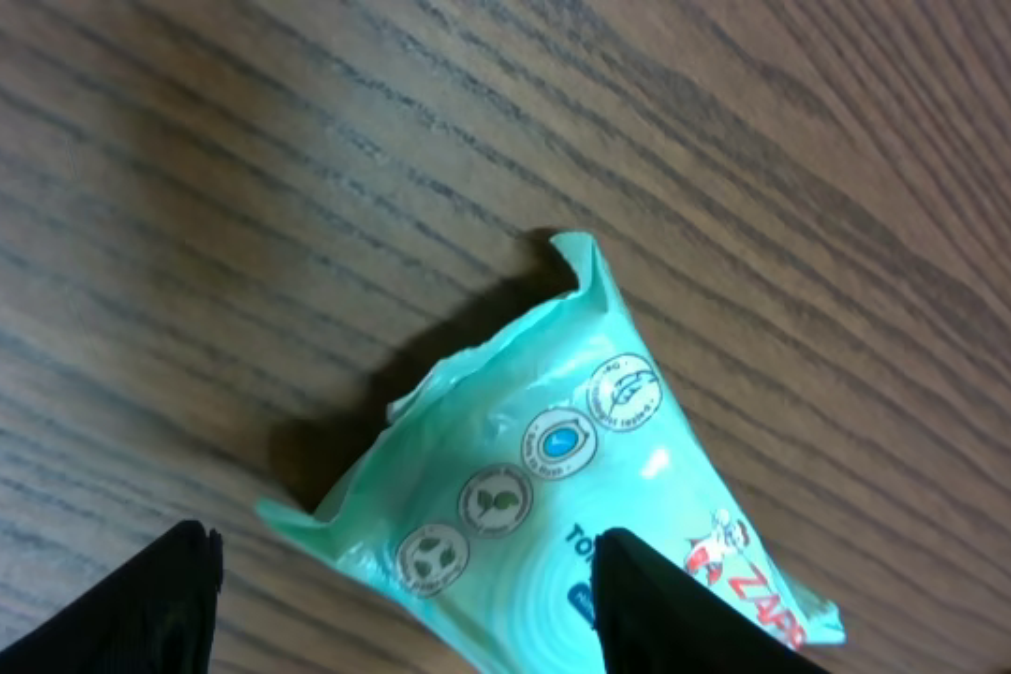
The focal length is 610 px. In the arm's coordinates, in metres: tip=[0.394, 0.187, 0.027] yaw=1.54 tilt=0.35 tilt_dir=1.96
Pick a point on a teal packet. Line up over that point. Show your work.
Teal packet: pixel (534, 452)
Where the gripper would land: (388, 499)
Gap right in the picture ≈ 0.027 m
Gap up in the picture ≈ 0.008 m
Picture right, in the arm's axes = (cos(yaw), sin(yaw)) = (cos(1.54), sin(1.54)) = (0.031, 1.000)
Picture up, in the arm's axes = (-sin(yaw), cos(yaw)) = (-1.000, 0.031)
Move = gap right × picture right + gap up × picture up = 0.027 × (0.031, 1.000) + 0.008 × (-1.000, 0.031) = (-0.007, 0.027) m
Target = tip + move = (0.394, 0.187) + (-0.007, 0.027) = (0.387, 0.214) m
Distance to move = √((-0.007)² + 0.027²) = 0.028 m
Already lined up (within 0.02 m)? 0.028 ≥ 0.02, so no
